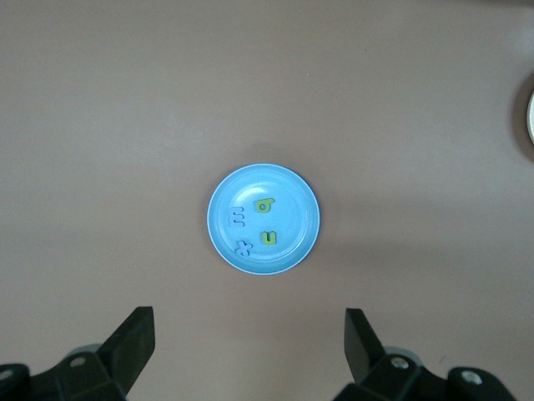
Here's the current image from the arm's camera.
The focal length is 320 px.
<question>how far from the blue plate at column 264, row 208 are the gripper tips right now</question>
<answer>Looks like 43.4 cm.</answer>
